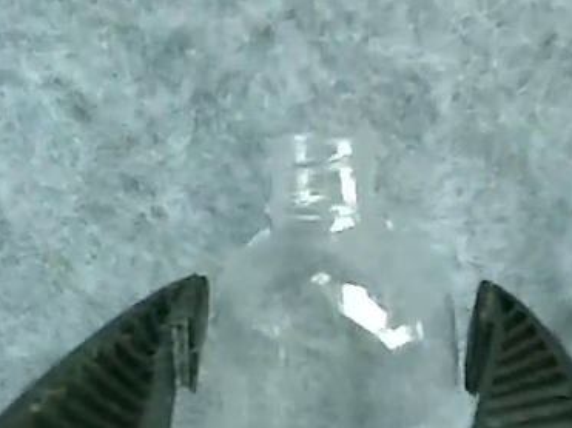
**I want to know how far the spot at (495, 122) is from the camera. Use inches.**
5.3

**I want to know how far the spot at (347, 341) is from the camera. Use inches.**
5.6

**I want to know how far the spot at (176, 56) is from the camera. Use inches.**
5.1

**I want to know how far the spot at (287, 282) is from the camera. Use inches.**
5.4

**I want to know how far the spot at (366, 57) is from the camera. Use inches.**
5.2

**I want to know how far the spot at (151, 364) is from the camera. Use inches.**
4.1

